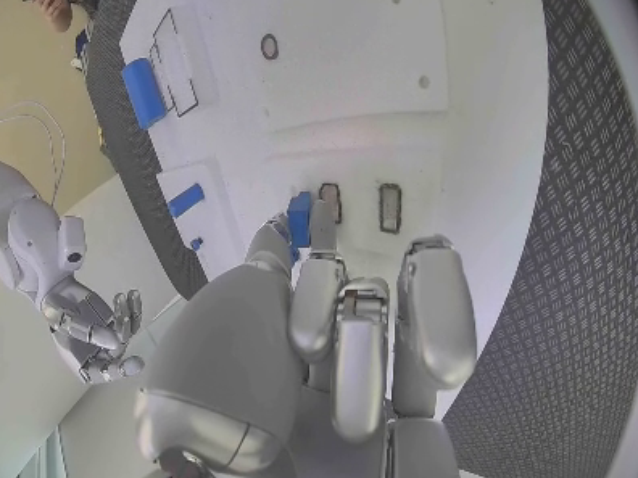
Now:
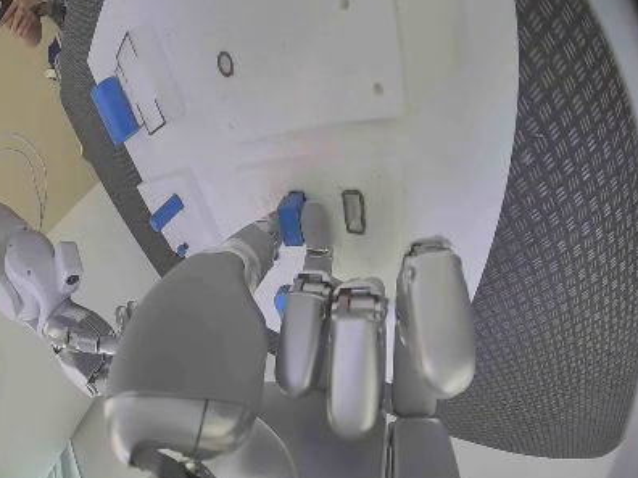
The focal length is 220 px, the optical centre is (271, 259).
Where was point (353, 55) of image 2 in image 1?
[401, 48]
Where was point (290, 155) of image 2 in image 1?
[328, 145]
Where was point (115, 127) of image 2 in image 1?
[142, 109]
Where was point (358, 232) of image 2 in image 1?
[392, 231]
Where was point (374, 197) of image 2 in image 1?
[412, 193]
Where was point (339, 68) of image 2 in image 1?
[386, 59]
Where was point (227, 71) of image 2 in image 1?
[271, 55]
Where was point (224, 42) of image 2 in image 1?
[271, 25]
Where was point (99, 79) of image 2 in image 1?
[129, 60]
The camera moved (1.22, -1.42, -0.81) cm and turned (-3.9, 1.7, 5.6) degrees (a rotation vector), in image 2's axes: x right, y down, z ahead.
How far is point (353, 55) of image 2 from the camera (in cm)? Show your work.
In image 1: (401, 48)
Lens distortion: too large to triangulate
Depth by eye ≈ 7.0 cm
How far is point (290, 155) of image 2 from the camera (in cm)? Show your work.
In image 1: (328, 145)
Lens distortion: too large to triangulate
Depth by eye ≈ 12.0 cm
